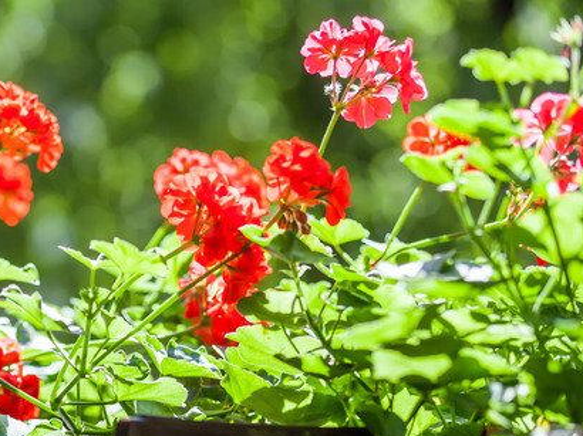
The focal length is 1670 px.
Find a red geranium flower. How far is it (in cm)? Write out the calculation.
Position in the image: (364, 70)
Endpoints: (309, 34), (421, 100)
Span in pixels = sqrt((421 - 309)^2 + (100 - 34)^2) = 130 px
Real span: about 10.2 cm
Depth = focal length * real span / span in pixels = 1670 * 10.2 / 130 = 131.0 cm
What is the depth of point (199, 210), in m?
1.273
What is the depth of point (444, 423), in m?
1.217
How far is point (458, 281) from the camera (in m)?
1.097
